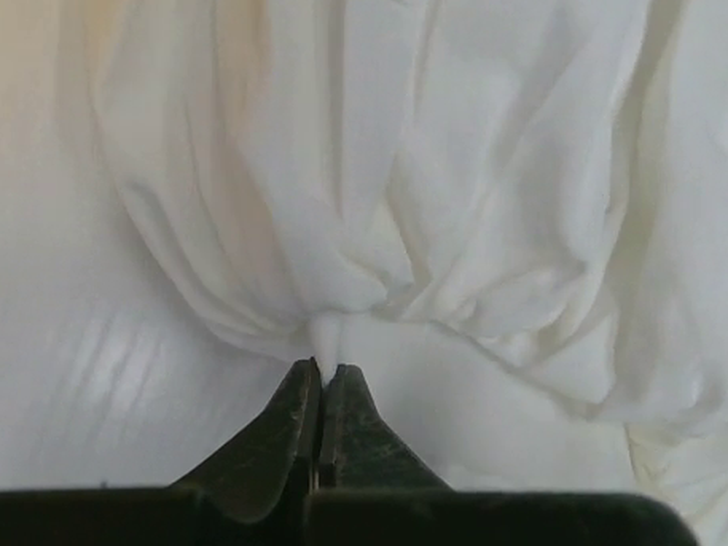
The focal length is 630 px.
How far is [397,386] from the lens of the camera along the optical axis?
17.5 cm

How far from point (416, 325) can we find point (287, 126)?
64 millimetres

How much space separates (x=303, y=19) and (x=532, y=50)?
6.0 centimetres

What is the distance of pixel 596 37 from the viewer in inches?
6.59

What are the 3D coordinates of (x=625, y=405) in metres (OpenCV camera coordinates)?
(0.078, 0.039, 0.184)

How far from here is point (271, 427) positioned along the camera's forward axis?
9.9 cm

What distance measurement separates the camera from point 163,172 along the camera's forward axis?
0.155 meters

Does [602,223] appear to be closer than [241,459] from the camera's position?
No

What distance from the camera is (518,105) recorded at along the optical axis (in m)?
0.167

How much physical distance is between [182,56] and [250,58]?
0.67 inches

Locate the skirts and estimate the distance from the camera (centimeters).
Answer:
(477,123), 16.3 centimeters

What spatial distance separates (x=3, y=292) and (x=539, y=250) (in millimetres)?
141

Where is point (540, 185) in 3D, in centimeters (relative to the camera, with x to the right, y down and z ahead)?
(4.7, -2.3, 16.8)

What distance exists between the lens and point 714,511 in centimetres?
20.4

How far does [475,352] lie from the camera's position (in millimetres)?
178

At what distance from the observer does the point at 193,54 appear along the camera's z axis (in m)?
0.153

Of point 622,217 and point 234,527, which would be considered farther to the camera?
point 622,217

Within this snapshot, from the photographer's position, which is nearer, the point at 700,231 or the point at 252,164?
the point at 252,164
